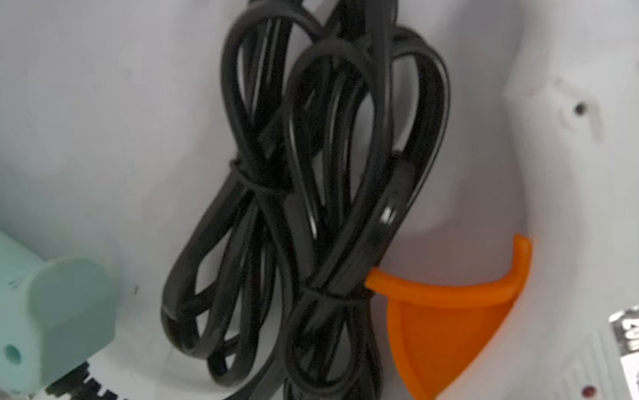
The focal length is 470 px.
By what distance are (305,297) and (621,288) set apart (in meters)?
0.059

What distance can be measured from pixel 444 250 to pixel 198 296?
0.195 ft

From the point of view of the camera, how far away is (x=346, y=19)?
9.6 centimetres

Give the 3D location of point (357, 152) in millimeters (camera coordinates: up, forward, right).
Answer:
(10, 108, 9)

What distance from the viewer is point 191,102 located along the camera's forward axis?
11.5 cm

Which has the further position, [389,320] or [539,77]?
[389,320]

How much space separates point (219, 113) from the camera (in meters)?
0.113

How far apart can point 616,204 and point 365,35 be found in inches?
2.05

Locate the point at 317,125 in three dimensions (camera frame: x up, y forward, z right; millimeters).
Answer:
(15, 101, 0)

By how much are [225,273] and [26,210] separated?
6.6 cm

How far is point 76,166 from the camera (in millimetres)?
127

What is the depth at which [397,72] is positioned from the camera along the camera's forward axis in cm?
10.2

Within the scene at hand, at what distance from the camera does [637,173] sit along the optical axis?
73 millimetres

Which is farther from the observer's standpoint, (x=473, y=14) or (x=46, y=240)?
(x=46, y=240)

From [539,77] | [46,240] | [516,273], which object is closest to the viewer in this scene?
[539,77]

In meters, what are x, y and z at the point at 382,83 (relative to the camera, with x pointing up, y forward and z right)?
(0.020, 0.089, 0.012)

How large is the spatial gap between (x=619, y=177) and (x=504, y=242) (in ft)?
0.110

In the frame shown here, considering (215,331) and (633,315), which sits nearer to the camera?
(633,315)

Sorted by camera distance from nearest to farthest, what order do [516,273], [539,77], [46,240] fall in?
[539,77]
[516,273]
[46,240]

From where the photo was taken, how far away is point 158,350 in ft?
0.446

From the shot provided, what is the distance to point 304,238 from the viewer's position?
103mm

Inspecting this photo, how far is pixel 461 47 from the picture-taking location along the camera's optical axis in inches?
3.78

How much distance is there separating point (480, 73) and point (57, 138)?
0.347 ft
